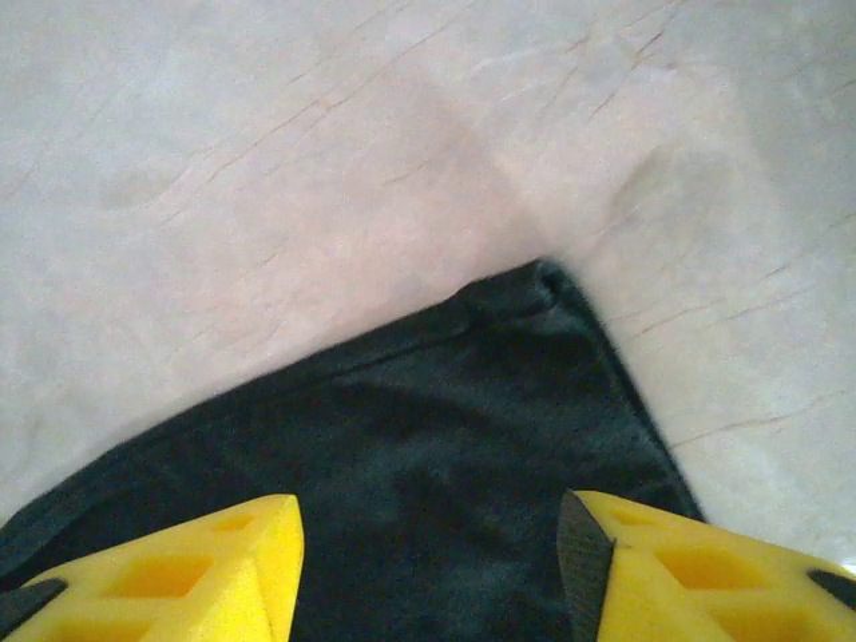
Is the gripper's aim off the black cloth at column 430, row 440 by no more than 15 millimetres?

no

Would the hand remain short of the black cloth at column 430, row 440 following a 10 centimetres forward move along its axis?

no

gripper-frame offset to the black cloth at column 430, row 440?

1 millimetre to the right, then 32 millimetres down, then 62 millimetres forward

